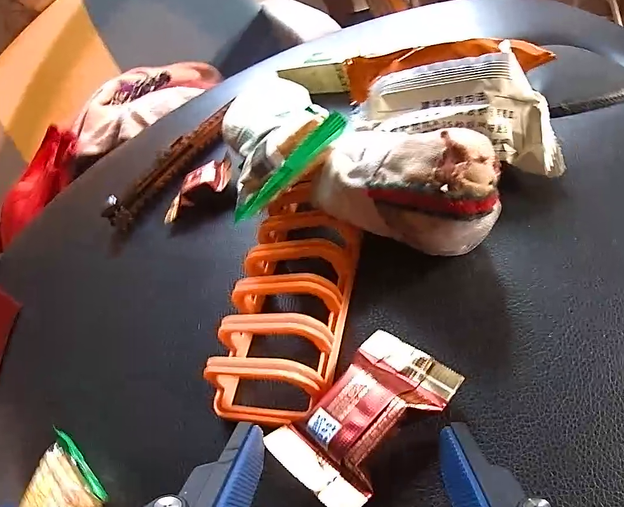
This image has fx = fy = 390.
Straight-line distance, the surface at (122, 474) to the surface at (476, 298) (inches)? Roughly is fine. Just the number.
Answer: 8
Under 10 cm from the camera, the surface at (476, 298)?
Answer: No.
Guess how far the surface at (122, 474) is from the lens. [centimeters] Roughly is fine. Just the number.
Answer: 16
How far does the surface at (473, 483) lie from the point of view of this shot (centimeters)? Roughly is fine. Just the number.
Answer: 7
